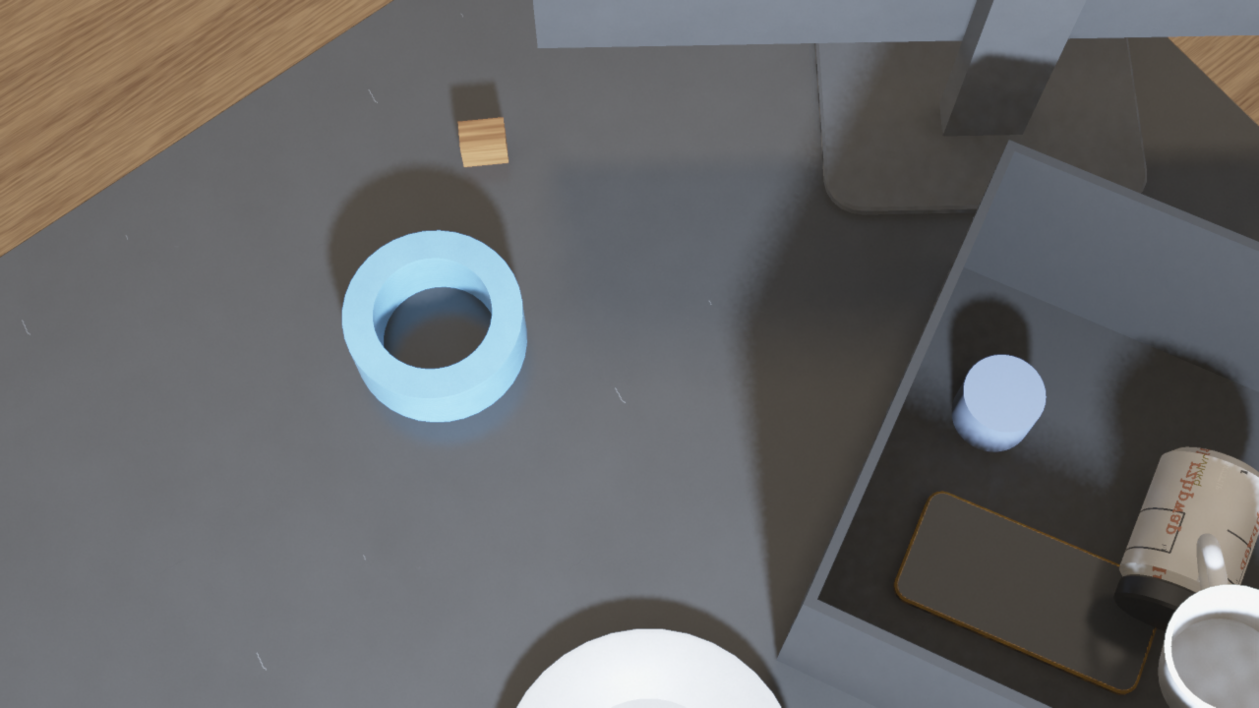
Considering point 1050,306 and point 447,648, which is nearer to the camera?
point 447,648

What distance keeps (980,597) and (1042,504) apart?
77 millimetres

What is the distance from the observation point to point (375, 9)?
6.388 ft

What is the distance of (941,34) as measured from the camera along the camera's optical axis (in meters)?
1.060

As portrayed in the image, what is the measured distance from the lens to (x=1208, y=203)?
3.699 feet

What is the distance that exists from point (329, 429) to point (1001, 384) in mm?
430

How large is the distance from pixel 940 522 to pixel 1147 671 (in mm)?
153

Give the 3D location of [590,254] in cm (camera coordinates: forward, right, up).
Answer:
(111.5, -2.6, 6.7)

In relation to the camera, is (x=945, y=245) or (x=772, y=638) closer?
(x=772, y=638)

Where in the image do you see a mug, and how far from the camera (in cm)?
[1213, 641], 94.7 cm

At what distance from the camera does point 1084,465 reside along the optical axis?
1.060 m

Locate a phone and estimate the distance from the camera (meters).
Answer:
(1023, 592), 1.023 meters

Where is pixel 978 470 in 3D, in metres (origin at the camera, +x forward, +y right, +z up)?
(1.059, 0.224, -0.075)

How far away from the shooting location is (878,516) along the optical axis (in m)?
1.049

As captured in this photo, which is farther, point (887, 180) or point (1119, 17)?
point (887, 180)

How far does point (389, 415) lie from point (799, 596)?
0.947 ft

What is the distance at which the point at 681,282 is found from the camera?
1.107 metres

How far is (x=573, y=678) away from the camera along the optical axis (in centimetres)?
100.0

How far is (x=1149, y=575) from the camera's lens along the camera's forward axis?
3.189 ft
